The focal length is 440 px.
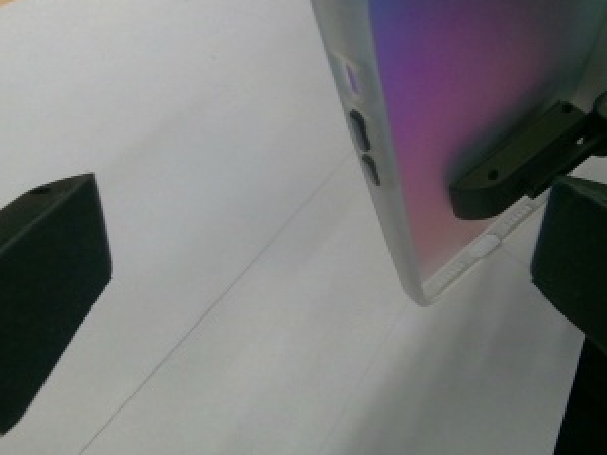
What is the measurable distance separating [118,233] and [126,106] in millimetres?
110

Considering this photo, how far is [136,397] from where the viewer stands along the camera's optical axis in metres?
0.22

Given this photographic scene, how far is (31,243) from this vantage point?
6.6 cm

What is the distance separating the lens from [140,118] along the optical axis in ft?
1.03

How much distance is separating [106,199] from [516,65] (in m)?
0.24

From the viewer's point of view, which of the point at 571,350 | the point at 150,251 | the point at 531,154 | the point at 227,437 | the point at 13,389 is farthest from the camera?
the point at 571,350

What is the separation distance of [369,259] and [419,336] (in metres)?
0.06

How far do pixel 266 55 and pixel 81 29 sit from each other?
0.501ft

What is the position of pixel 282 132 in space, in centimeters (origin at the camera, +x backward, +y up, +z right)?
(-33.5, 7.3, -1.6)

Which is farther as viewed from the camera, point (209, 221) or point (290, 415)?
point (209, 221)

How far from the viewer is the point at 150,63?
347 millimetres

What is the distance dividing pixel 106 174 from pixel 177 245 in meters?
0.07

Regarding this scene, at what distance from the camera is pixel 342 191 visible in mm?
316

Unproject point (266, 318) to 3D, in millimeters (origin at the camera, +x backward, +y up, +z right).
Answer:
(-254, -53, -22)

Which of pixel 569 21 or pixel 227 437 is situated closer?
pixel 569 21

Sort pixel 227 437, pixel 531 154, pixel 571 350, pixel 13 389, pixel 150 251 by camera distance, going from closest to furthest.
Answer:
pixel 13 389, pixel 531 154, pixel 227 437, pixel 150 251, pixel 571 350

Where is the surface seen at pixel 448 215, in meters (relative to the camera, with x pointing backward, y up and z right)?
(-0.151, 0.004, 0.049)

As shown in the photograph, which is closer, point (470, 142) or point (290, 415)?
point (470, 142)

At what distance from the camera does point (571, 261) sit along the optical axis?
0.263ft

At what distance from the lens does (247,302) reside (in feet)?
0.84

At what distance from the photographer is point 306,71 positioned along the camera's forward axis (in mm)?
380

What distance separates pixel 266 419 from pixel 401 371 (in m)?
0.08

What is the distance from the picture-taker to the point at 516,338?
11.06 inches
